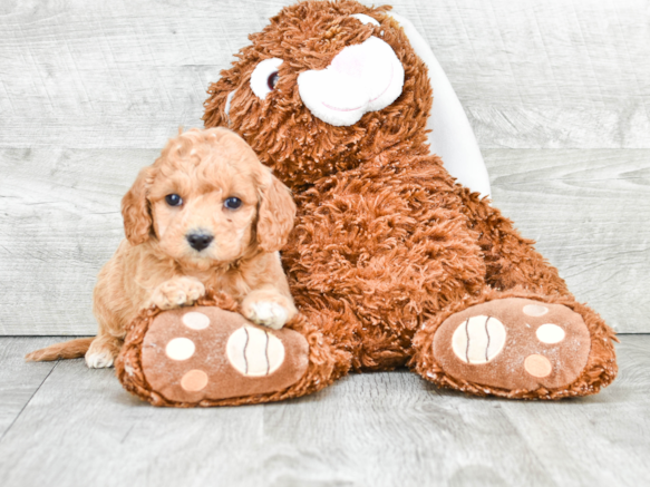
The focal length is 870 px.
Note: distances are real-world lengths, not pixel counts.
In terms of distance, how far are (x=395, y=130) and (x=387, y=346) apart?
0.86 ft

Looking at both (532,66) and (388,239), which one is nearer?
(388,239)

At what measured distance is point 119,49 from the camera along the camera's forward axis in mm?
1295

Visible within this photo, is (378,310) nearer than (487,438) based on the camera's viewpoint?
No

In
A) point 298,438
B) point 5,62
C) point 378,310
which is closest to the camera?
point 298,438

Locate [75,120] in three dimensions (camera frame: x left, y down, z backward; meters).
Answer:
(0.38, -0.18, -1.30)

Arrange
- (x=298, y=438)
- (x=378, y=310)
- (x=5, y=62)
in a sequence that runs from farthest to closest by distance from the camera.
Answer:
(x=5, y=62), (x=378, y=310), (x=298, y=438)

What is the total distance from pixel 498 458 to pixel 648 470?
0.41 feet

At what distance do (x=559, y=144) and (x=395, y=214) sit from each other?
0.44 meters

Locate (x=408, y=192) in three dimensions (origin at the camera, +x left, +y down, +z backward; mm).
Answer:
(-101, -62, -1068)

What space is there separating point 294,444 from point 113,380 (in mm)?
323

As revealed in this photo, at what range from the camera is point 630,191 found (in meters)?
1.38

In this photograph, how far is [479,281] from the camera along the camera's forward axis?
1.06 meters

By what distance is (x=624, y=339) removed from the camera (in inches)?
53.8

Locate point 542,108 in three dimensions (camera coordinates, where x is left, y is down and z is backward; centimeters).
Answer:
(-33, -21, -136)

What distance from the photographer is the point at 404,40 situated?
3.53 feet

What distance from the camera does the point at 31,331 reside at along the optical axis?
4.34ft

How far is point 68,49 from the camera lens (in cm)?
129

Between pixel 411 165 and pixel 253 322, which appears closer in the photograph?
pixel 253 322

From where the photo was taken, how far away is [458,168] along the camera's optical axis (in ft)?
3.81

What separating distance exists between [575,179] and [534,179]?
7cm

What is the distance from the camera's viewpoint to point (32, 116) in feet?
4.24

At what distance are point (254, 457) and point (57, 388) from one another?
34 centimetres
